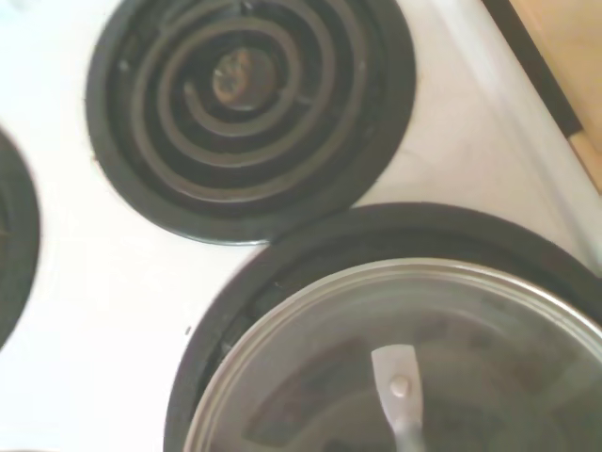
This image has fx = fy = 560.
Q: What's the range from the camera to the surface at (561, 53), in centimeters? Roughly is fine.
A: 30 cm
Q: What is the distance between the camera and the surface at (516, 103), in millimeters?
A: 293 mm
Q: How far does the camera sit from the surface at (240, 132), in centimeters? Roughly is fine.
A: 30 cm
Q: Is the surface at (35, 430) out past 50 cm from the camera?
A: no
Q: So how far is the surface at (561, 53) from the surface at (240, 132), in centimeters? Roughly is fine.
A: 17 cm
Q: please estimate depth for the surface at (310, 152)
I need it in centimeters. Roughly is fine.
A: 29 cm
